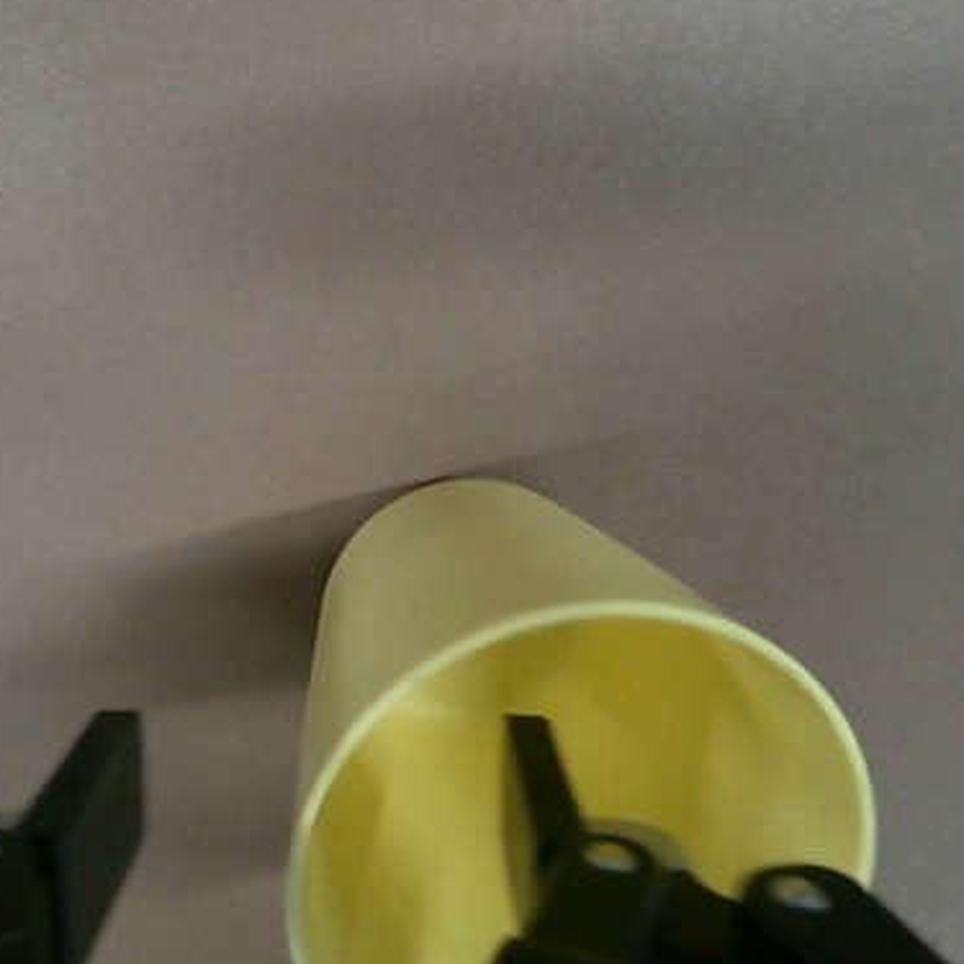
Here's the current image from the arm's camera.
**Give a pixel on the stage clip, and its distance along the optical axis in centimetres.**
I can't find the stage clip in this picture.

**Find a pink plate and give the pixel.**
I'd need a view that shows the pink plate, and this one doesn't.

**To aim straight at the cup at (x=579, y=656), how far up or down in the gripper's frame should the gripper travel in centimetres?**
Roughly 1.2 cm up.

